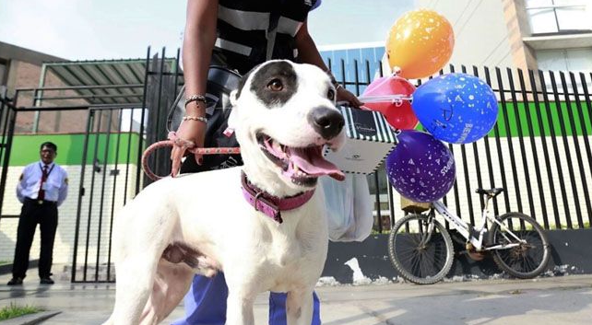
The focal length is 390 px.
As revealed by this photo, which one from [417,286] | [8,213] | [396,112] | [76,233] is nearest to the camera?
[396,112]

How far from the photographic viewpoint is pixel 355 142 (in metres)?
1.67

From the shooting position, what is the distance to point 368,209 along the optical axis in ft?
6.18

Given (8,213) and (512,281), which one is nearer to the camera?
(512,281)

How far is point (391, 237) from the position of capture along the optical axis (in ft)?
15.8

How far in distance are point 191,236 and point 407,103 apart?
154 cm

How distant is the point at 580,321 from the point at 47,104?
15.9m

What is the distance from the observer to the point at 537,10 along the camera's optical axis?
38.9ft

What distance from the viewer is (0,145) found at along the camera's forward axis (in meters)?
5.11

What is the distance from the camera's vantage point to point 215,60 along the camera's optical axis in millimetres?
1919

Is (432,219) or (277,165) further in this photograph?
(432,219)

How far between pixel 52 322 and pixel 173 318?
831 mm

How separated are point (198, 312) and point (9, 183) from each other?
34.4 feet

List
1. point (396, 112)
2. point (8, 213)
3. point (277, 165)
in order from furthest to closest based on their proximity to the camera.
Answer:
1. point (8, 213)
2. point (396, 112)
3. point (277, 165)

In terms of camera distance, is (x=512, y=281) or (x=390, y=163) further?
(x=512, y=281)

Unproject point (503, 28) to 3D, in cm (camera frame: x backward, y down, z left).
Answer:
(-1224, -416, -643)

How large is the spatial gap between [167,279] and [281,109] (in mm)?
1069

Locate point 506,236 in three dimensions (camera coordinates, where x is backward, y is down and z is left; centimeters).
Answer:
(-506, 94, -269)

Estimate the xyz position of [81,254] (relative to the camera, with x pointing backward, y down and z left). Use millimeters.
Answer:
(-9963, 2333, 5426)

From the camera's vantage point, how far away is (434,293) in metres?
3.84

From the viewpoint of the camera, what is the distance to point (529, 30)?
1166cm

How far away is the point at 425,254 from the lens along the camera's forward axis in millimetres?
4960

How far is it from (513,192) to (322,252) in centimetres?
895
